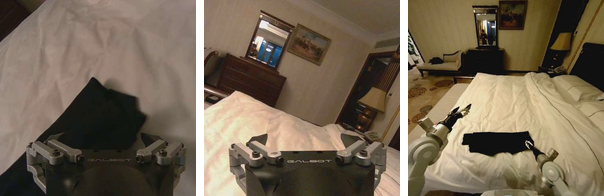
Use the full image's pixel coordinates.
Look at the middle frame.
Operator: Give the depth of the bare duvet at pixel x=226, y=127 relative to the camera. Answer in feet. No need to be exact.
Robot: about 3ft
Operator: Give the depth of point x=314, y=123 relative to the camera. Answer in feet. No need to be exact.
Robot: about 12ft
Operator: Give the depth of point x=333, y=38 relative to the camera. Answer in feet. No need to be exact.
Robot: about 11ft
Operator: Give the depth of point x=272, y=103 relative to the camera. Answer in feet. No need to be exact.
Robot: about 10ft
